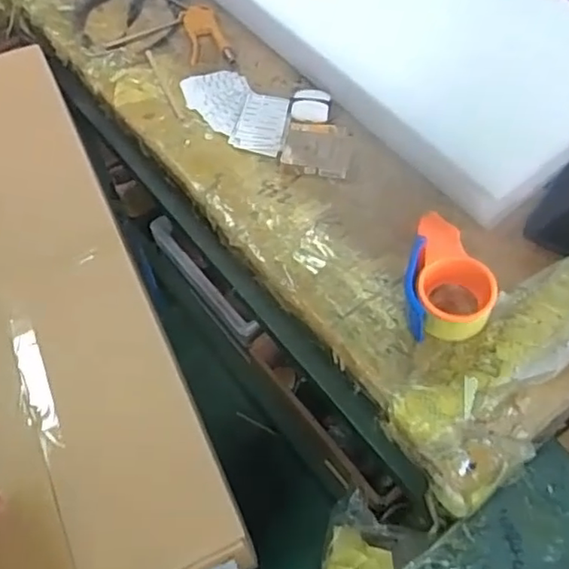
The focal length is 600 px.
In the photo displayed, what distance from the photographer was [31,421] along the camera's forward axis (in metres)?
0.626

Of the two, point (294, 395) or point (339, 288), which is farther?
point (294, 395)

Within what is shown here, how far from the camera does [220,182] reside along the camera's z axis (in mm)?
765

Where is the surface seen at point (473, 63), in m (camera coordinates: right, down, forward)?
(0.291, -0.340, 0.922)

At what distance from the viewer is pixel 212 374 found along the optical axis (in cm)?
150.2

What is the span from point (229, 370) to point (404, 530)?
0.726 meters

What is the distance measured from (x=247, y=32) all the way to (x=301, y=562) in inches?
40.80

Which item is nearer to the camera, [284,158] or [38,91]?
[284,158]

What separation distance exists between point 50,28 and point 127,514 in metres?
0.729

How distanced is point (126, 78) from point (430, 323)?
1.832 ft

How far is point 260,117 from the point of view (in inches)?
32.56

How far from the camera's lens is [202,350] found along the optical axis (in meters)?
1.525

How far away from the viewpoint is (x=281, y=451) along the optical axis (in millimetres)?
1392

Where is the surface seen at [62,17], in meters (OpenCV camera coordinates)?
(-0.341, -0.410, 0.920)

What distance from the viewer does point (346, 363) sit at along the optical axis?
65.5 cm

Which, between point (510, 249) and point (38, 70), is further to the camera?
point (38, 70)

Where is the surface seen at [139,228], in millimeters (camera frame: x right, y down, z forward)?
(-382, -148, 1579)

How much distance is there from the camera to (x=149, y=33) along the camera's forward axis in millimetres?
926

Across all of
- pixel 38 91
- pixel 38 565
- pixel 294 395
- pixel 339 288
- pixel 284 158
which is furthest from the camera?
pixel 294 395

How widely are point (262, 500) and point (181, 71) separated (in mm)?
940

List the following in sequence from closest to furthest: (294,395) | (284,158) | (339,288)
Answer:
(339,288)
(284,158)
(294,395)

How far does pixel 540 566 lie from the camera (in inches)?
24.51

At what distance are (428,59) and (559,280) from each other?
48.3 centimetres
